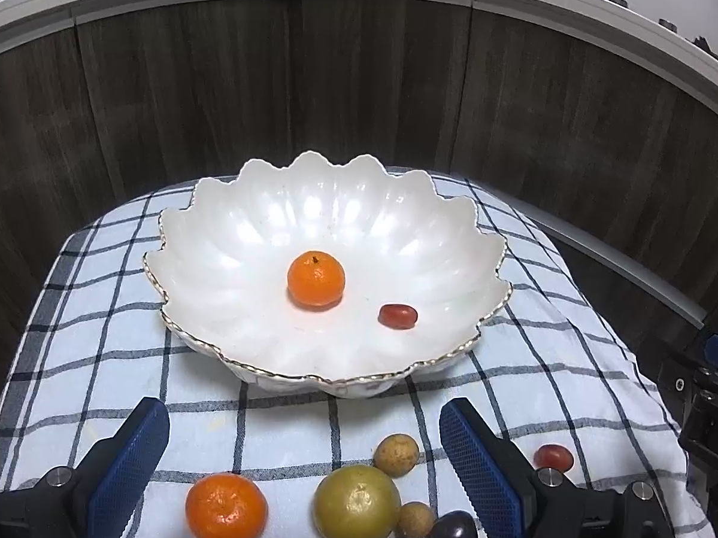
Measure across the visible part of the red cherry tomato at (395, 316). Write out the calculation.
Physical size ~ 3.1 cm
Opposite edges: (378, 315), (417, 318)
Size in pixels = sqrt((417 - 378)**2 + (318 - 315)**2) = 39 px
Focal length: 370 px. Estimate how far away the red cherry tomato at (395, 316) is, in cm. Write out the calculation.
Depth = focal length * physical size / size in pixels = 370 * 3.1 / 39 = 29.4 cm
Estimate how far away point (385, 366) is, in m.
0.253
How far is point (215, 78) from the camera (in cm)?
56.6
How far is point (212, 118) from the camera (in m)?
0.612
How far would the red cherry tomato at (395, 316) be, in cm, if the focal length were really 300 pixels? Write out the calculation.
Depth = focal length * physical size / size in pixels = 300 * 3.1 / 39 = 23.8 cm
